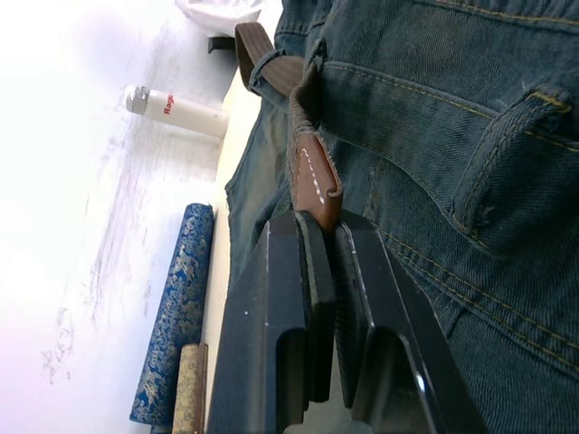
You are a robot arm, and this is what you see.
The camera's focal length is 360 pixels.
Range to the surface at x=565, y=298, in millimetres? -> 96 mm.
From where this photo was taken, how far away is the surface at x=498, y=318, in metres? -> 0.113 m.
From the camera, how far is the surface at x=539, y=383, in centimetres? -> 9.9 cm.
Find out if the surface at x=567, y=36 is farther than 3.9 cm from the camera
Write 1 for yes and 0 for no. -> 1
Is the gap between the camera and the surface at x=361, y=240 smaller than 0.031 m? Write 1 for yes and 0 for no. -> 0
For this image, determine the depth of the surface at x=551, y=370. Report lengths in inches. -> 3.8 in.
